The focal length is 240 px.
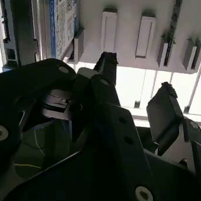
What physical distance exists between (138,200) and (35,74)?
0.211ft

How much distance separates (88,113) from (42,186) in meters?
0.04

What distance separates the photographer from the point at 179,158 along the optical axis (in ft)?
0.33

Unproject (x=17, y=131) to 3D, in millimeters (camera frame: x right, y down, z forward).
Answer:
(-24, 9, 70)

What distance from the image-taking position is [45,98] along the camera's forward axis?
105 mm

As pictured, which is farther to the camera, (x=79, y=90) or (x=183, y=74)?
(x=183, y=74)

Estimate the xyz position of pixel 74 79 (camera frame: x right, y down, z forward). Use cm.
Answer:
(-1.2, -1.0, 11.3)

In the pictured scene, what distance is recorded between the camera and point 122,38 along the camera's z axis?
0.30 m

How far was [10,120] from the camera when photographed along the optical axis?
0.07 meters

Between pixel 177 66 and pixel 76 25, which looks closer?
pixel 76 25

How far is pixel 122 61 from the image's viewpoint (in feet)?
1.05

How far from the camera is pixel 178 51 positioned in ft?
0.99

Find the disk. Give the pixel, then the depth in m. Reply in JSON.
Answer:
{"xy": [55, 13], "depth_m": 0.192}

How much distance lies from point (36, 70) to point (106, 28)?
0.675 feet

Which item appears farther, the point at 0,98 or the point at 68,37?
the point at 68,37

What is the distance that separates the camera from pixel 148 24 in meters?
0.28

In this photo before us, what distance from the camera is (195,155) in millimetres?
90

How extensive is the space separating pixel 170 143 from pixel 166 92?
0.04 meters
